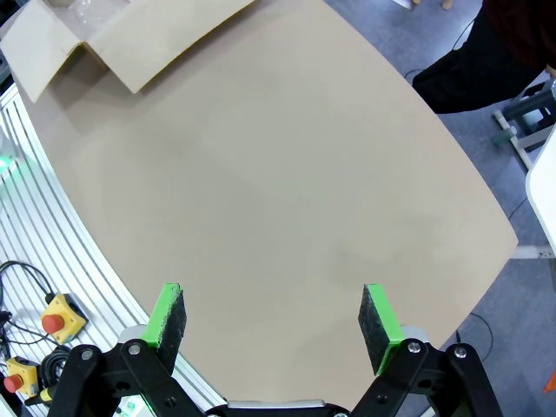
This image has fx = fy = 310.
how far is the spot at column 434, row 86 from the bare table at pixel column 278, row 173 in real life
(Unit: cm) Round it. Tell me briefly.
roughly 97 cm
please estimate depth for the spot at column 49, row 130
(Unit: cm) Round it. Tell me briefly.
Depth: 45 cm.
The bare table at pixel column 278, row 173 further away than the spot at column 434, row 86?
no
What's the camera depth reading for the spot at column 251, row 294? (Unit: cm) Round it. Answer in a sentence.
It's about 45 cm away.
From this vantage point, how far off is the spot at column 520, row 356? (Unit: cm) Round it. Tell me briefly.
136 cm from the camera.
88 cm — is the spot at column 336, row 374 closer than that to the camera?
yes
